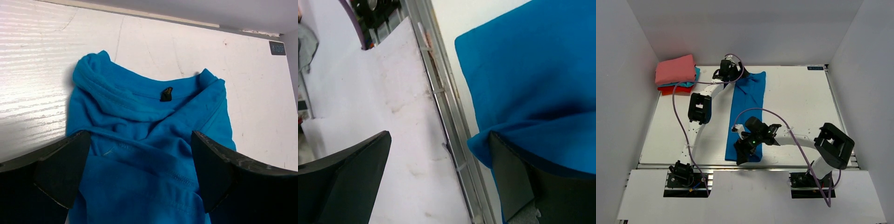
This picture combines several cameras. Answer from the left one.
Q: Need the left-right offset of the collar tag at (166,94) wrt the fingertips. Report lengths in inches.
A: Right 1.0 inches
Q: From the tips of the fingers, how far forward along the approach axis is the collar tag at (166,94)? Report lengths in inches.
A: 2.1 inches
